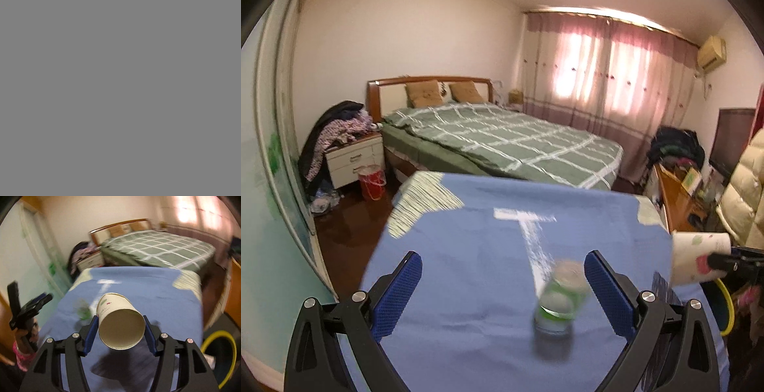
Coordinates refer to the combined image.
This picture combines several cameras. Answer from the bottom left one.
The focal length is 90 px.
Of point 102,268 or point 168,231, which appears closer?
point 102,268

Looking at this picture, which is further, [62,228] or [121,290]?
[62,228]

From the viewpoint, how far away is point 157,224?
7.923 ft

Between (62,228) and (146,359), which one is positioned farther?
(62,228)

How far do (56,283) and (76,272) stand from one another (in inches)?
37.76

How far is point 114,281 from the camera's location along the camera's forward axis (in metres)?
0.43

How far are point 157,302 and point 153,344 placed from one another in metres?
0.23

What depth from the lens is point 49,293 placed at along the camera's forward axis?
2.444 ft

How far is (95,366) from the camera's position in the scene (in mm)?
186

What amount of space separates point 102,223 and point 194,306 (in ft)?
8.59

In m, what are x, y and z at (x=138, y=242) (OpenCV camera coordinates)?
(0.347, -0.946, 1.479)

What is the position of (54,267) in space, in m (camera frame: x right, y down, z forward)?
(-1.094, -0.462, 1.234)

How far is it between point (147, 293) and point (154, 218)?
11.261ft

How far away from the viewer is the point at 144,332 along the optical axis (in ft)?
0.32

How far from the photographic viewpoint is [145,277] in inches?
14.76

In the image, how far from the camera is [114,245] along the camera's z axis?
1.65 m
